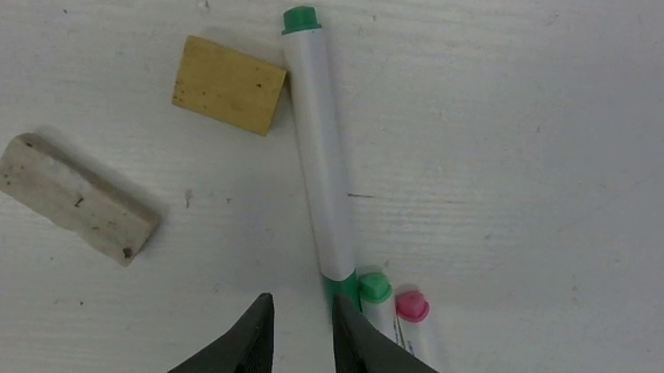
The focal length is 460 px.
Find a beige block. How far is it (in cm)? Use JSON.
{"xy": [73, 198], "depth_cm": 15.7}
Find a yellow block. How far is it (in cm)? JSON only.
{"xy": [228, 100], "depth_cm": 14.4}
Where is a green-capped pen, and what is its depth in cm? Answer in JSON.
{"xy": [374, 288], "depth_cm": 17.3}
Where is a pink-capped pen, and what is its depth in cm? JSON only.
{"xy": [411, 305], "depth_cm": 17.6}
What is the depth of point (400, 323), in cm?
18.1
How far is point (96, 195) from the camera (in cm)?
15.7
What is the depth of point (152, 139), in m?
0.160
